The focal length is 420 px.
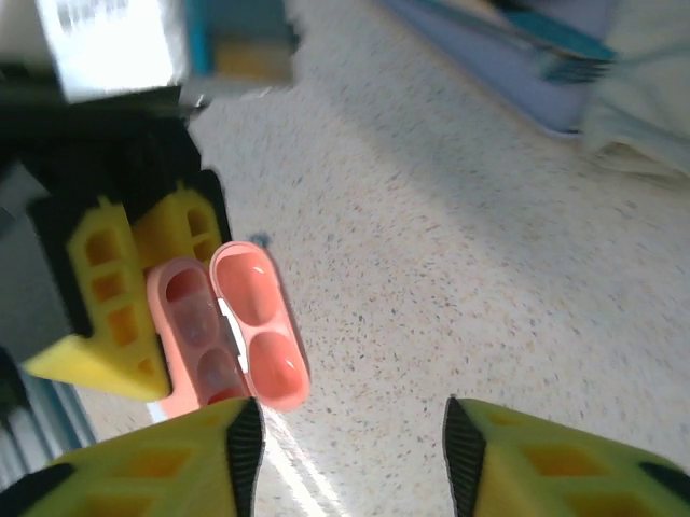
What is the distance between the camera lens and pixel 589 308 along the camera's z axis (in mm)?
281

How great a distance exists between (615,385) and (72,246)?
11.86 inches

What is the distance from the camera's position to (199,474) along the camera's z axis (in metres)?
0.06

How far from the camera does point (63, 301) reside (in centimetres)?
10.8

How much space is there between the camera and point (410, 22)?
37.4 centimetres

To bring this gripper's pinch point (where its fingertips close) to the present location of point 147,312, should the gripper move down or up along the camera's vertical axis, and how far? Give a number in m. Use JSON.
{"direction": "up", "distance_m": 0.019}

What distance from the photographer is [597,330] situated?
0.28 metres

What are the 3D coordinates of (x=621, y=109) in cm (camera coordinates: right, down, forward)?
(18.0, -10.1, 27.4)

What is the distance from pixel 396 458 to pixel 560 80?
1.001 feet

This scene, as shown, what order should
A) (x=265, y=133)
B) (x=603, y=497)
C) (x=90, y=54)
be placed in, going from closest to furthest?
(x=603, y=497) < (x=90, y=54) < (x=265, y=133)

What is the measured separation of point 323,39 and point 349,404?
0.34 m

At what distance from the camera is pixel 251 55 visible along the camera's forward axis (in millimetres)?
89

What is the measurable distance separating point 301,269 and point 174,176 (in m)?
0.22

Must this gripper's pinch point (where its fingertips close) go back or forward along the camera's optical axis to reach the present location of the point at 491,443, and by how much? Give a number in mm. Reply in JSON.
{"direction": "back", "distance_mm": 25}

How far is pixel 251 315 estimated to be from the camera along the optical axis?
0.459 ft

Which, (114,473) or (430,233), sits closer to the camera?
(114,473)

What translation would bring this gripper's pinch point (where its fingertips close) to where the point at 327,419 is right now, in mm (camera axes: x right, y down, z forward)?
(-16, 85, 228)

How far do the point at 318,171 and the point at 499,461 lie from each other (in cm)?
33.2

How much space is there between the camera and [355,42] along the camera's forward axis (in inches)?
15.43

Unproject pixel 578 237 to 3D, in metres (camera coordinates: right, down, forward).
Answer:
(0.162, -0.018, 0.293)

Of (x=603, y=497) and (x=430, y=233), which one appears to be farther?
(x=430, y=233)

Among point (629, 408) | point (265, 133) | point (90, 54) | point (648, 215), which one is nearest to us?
point (90, 54)

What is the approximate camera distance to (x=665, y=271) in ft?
0.89

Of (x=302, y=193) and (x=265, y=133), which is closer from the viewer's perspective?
(x=302, y=193)

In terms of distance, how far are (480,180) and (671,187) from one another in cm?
12.3

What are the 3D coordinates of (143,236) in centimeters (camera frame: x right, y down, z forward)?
(-6.9, -0.9, 14.3)

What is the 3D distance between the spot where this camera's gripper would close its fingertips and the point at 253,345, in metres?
0.06
